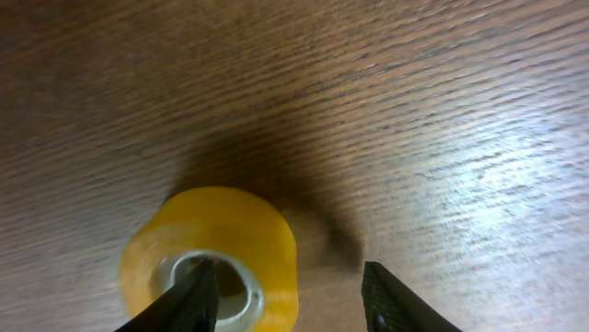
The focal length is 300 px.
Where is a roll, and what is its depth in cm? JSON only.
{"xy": [221, 254], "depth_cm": 7.9}
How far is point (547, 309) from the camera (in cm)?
10.5
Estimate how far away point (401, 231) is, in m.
0.096
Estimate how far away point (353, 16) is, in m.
0.073
